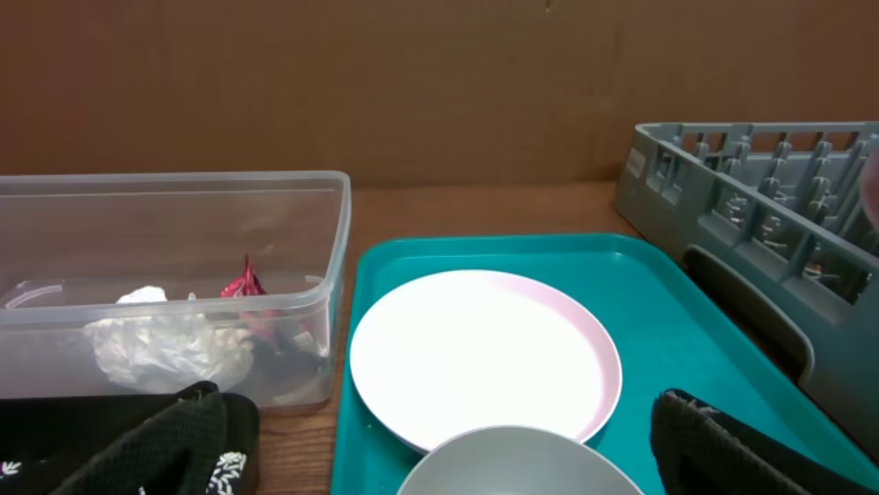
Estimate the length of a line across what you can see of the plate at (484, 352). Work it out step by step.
Physical size ~ 18.3 cm
Opposite edges: (351, 366), (616, 350)
Apparent size = sqrt((616 - 351)**2 + (366 - 350)**2) = 265 px
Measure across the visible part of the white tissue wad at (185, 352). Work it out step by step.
Physical size ~ 8.2 cm
Opposite edges: (96, 357), (251, 349)
Apparent size = sqrt((251 - 96)**2 + (357 - 349)**2) = 155 px
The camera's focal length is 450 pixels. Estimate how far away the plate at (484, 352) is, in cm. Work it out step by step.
Distance = focal length * physical size / apparent size = 450 * 18.3 / 265 = 31.1 cm
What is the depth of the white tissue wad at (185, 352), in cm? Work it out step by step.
Distance = focal length * physical size / apparent size = 450 * 8.2 / 155 = 23.8 cm
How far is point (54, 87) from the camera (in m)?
0.504
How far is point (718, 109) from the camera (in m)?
0.611
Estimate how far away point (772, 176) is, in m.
0.550
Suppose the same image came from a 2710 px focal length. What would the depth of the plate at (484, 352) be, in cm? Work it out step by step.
Distance = focal length * physical size / apparent size = 2710 * 18.3 / 265 = 187.1 cm
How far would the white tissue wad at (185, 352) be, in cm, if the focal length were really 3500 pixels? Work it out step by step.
Distance = focal length * physical size / apparent size = 3500 * 8.2 / 155 = 185.2 cm
